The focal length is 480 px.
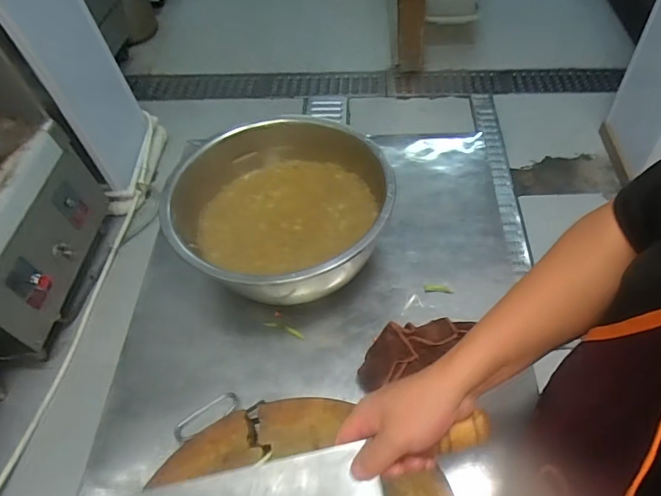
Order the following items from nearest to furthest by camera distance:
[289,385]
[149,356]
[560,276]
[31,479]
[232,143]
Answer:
[560,276] → [289,385] → [149,356] → [232,143] → [31,479]

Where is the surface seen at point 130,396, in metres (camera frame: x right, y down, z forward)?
(-0.275, 0.212, 0.714)

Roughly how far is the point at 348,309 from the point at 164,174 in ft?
5.95

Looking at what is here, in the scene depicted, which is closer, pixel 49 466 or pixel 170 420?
pixel 170 420

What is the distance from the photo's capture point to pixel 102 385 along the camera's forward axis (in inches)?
67.52

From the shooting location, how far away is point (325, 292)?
2.403 feet

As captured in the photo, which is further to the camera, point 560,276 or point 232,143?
point 232,143

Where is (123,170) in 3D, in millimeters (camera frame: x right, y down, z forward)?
(-858, -320, 2238)

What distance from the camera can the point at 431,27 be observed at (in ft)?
8.69

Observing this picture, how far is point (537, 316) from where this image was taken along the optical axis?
376 mm

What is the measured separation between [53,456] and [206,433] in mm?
1300

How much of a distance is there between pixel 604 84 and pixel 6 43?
8.144 ft

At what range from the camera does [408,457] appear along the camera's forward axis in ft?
1.28

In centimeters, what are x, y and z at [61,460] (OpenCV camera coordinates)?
(-81.2, 66.1, 158.0)

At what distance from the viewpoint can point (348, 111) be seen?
2523mm

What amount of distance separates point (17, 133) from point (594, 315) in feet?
6.36

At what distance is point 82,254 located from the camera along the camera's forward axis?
5.956 ft

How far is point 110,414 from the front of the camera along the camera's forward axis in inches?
27.70

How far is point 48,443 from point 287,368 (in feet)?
4.16

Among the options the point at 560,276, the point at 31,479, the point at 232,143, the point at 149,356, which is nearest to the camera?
the point at 560,276

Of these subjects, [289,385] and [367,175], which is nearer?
[289,385]

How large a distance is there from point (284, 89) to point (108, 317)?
5.251 feet

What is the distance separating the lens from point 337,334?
71.4 cm
